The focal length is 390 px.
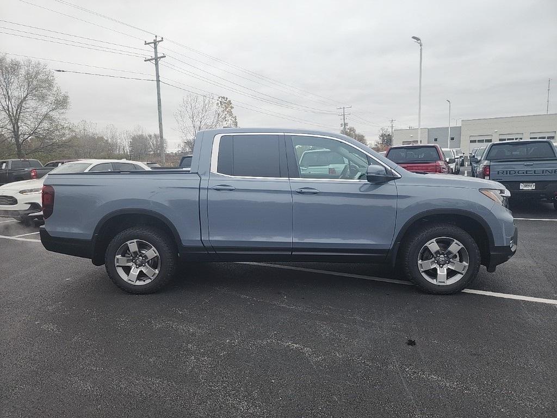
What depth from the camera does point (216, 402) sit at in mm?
2506

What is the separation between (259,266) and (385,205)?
2.27m

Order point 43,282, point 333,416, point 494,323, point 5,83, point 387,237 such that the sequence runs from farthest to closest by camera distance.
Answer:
point 5,83 > point 43,282 > point 387,237 > point 494,323 > point 333,416

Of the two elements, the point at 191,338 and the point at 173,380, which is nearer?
the point at 173,380

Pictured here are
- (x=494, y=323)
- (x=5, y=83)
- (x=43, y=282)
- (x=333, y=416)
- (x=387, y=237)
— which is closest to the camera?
(x=333, y=416)

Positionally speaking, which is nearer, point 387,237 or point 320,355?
point 320,355

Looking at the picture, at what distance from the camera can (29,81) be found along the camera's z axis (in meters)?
32.8

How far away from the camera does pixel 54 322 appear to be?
3.79m

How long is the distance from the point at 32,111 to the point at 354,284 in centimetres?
3756

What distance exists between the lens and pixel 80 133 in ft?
155

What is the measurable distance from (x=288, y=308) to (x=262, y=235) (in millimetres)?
843

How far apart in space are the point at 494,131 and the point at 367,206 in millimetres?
66517

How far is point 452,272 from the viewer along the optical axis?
14.4 feet

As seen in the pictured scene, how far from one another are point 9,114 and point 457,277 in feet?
127

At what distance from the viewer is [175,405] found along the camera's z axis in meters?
2.48

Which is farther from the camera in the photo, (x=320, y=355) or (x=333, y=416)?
(x=320, y=355)

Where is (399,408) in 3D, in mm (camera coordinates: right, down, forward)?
(755, 1244, 2416)

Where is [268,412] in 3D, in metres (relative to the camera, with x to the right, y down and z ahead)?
(-0.06, 1.26, 2.40)

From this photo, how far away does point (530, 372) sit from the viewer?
2768mm

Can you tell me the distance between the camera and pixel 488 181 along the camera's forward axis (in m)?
4.55

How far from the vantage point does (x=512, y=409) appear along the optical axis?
238cm

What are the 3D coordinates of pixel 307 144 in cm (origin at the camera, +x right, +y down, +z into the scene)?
(33, -74, 447)

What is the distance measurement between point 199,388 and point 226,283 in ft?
7.60
